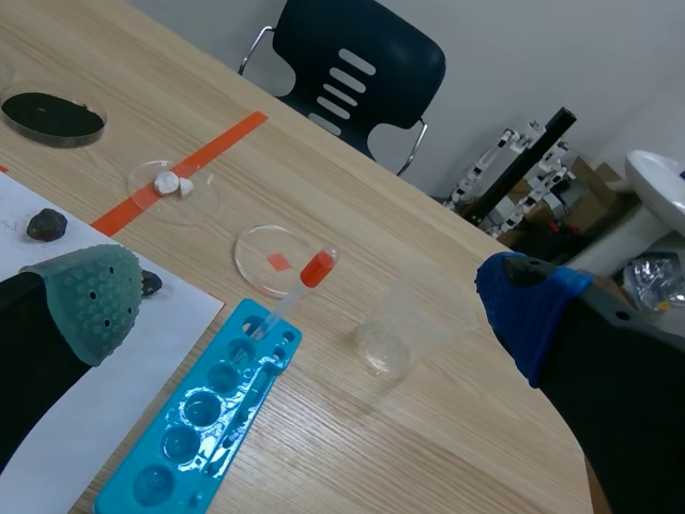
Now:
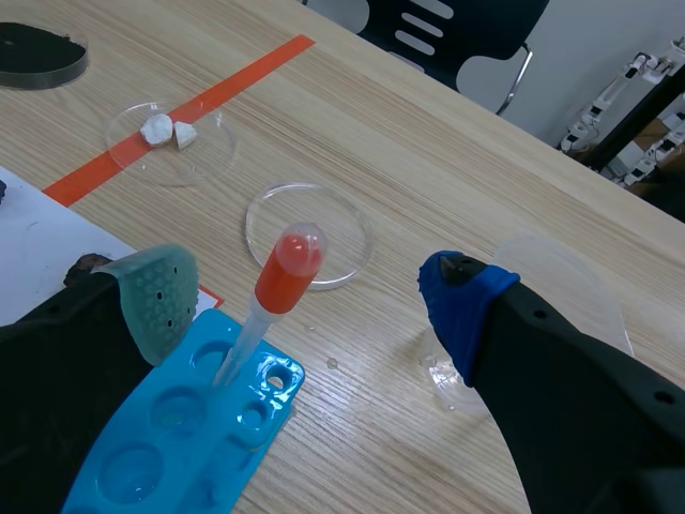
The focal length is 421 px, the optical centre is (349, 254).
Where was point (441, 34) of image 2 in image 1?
[355, 104]
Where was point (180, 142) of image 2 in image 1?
[183, 193]
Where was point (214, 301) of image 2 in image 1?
[222, 303]
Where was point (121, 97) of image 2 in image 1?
[133, 156]
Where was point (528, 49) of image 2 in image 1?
[423, 123]
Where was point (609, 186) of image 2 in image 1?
[478, 233]
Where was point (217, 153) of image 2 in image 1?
[208, 201]
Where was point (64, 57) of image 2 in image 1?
[86, 123]
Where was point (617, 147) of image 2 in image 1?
[494, 200]
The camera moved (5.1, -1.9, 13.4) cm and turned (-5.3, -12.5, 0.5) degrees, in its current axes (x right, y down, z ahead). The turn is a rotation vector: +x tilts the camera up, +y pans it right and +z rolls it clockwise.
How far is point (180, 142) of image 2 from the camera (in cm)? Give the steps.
Same point in image 1: (183, 193)
Lens distortion: small
Without the rotation = (183, 193) rotated by (5.3, 12.5, -0.5) degrees = (280, 158)
Shift in x = 280 − 180 = 100 px
Pixels from centre = 280 − 349 = -69 px
Depth = (focal length × move right − pixels from centre × move ahead) / shift = (421 × 5.1 − (-69) × 13.4) / 100 = (2147.1 − (-924.6)) / 100 = 3071.7 / 100 = 30.7 cm
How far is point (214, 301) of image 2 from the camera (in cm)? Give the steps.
Same point in image 1: (222, 303)
Lens distortion: small
Without the rotation = (222, 303) rotated by (5.3, 12.5, -0.5) degrees = (318, 263)
Shift in x = 318 − 214 = 104 px
Pixels from centre = 318 − 349 = -31 px
Depth = (focal length × move right − pixels from centre × move ahead) / shift = (421 × 5.1 − (-31) × 13.4) / 104 = (2147.1 − (-415.4)) / 104 = 2562.5 / 104 = 24.6 cm
